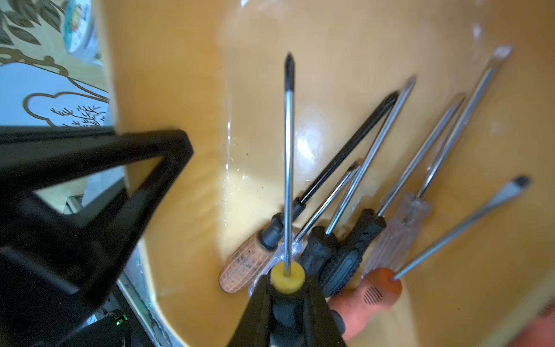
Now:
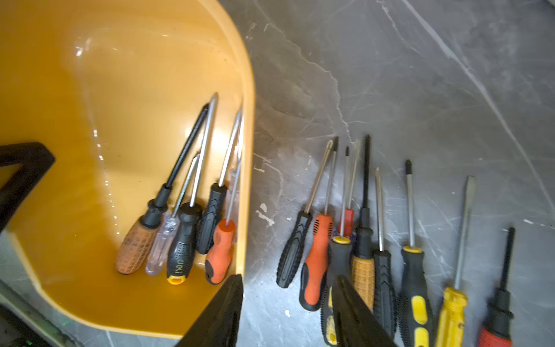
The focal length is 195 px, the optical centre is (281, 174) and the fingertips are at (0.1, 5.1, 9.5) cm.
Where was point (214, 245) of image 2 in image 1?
[356, 297]
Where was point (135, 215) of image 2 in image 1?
[249, 227]
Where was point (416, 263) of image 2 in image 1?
out of view
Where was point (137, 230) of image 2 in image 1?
[255, 249]
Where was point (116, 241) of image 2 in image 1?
[221, 250]
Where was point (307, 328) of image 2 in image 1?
out of view
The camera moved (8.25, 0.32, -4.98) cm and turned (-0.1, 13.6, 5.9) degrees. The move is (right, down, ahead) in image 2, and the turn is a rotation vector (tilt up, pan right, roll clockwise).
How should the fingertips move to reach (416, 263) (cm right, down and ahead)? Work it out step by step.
In image 1: out of view, so can't triangulate
Depth by eye ≈ 16.8 cm
Right of the camera ≈ 11.6 cm
Down from the camera ≈ 7.2 cm
From the fingertips = (right, down, depth) - fingertips = (11.6, 7.2, 16.8) - (0.1, 5.1, 9.5) = (11.5, 2.1, 7.3) cm
If I closed now, would that point be between the fingertips? no
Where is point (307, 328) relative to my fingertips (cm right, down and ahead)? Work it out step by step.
In image 1: out of view, so can't triangulate
Depth by eye ≈ 20.5 cm
Right of the camera ≈ 2.6 cm
Down from the camera ≈ 15.1 cm
From the fingertips = (right, down, depth) - fingertips = (2.6, 15.1, 20.5) - (0.1, 5.1, 9.5) = (2.5, 10.0, 11.0) cm
If I closed now, would that point be between the fingertips? no
